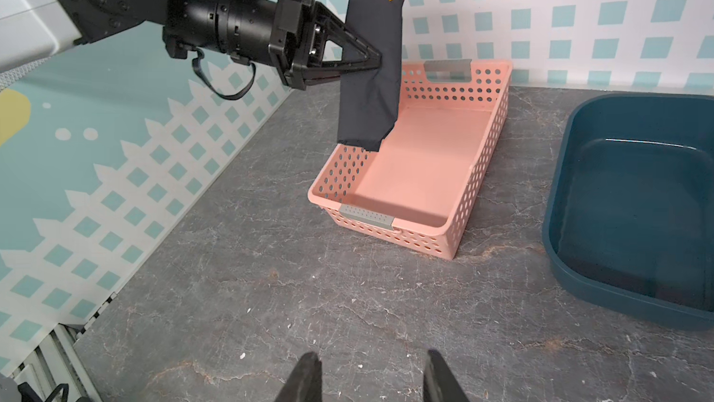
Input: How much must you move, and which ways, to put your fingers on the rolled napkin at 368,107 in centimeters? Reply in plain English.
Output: The move is 0.0 cm to the right, 1.3 cm up and 27.0 cm forward.
